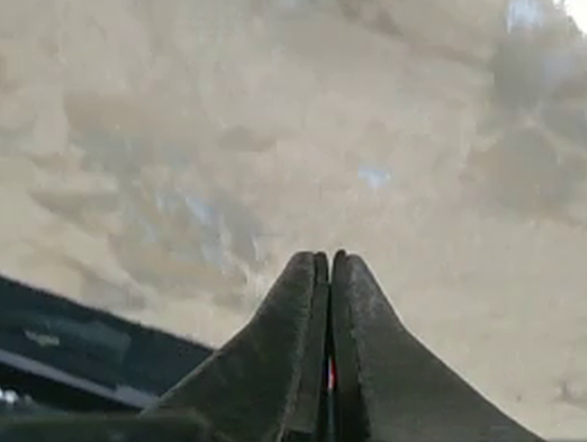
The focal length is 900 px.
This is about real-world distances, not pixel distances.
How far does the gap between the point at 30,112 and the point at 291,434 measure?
6.42 inches

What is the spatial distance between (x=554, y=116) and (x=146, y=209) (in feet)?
0.345

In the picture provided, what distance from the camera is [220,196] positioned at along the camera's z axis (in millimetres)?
228

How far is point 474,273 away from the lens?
9.12 inches

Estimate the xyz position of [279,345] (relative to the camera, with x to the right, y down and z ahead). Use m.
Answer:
(-0.001, 0.014, 0.103)

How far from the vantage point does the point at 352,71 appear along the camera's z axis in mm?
204

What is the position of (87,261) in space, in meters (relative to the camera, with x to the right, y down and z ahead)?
(-0.056, 0.011, 0.246)

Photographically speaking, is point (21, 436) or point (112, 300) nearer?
point (21, 436)

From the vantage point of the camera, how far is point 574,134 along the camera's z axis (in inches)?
8.10

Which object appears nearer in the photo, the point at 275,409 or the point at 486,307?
the point at 275,409

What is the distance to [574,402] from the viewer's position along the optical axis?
25.3 cm

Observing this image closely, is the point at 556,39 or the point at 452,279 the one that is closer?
the point at 556,39

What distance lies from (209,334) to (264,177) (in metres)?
0.056

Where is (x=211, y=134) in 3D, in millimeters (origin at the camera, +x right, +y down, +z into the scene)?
(-20, -21, 218)

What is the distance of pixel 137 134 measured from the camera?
8.71 inches

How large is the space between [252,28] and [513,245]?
0.086 m

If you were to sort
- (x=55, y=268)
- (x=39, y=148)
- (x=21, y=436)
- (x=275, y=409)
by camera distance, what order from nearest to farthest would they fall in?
(x=21, y=436) < (x=275, y=409) < (x=39, y=148) < (x=55, y=268)

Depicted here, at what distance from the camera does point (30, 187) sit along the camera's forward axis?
23.4 cm

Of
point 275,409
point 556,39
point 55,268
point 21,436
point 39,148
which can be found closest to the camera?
point 21,436

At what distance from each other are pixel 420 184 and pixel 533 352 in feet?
0.205

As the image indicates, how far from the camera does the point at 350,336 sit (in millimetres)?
105

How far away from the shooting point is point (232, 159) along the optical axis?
0.222 meters

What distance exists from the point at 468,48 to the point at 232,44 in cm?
5.4
